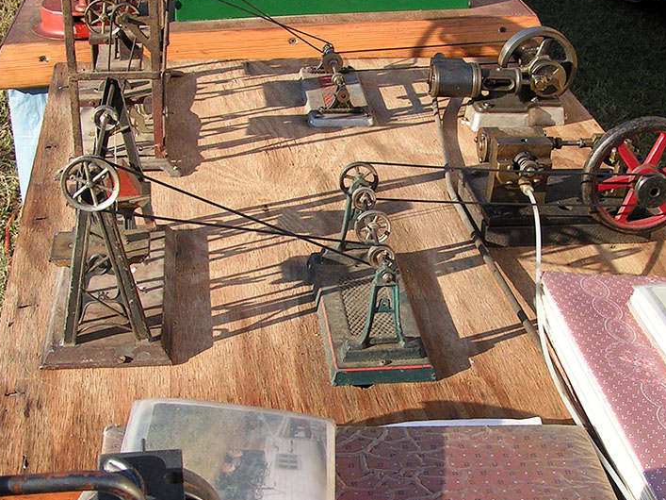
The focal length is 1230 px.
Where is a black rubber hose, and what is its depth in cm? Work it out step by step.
Position in the image: (478, 235)
Edges: (430, 105), (538, 350)
Size in the image = √((538 - 430)² + (350 - 105)²) = 268 px
Actual size ≈ 26.9 cm
Distance = focal length · actual size / size in the image = 1230 · 26.9 / 268 = 123.5 cm
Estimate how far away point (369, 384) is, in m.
1.114
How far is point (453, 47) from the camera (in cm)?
162.3
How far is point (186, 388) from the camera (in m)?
1.112
